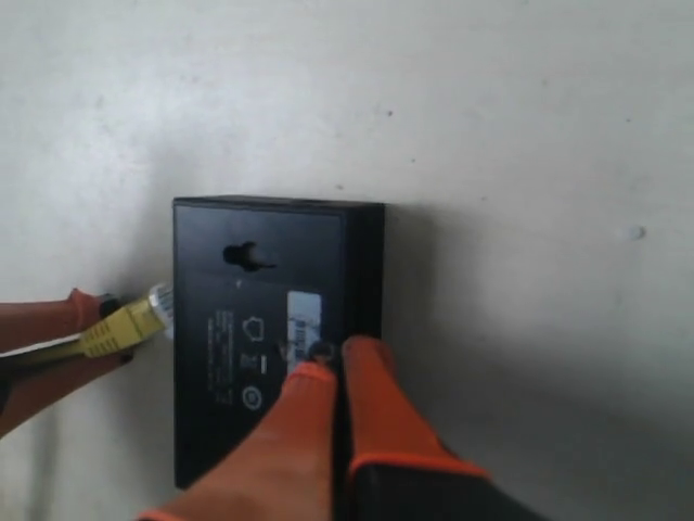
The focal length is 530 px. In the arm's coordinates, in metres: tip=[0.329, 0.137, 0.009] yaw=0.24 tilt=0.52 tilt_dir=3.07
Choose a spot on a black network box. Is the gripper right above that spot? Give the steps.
Black network box: at (278, 276)
Spot straight below the gripper: (387, 341)
Gap right in the picture ≈ -0.016 m
Gap up in the picture ≈ 0.022 m
Picture right, in the arm's axes = (cos(yaw), sin(yaw)) = (cos(0.24), sin(0.24)) = (0.971, 0.238)
Picture up, in the arm's axes = (-sin(yaw), cos(yaw)) = (-0.238, 0.971)
Move = gap right * picture right + gap up * picture up = -0.016 * (0.971, 0.238) + 0.022 * (-0.238, 0.971) = (-0.021, 0.018) m
Goal = tip + move = (0.329, 0.137) + (-0.021, 0.018) = (0.308, 0.155) m
Length of the move = sqrt((-0.021)^2 + 0.018^2) = 0.028 m
Lined up (within 0.02 m)? 0.028 >= 0.02, so no
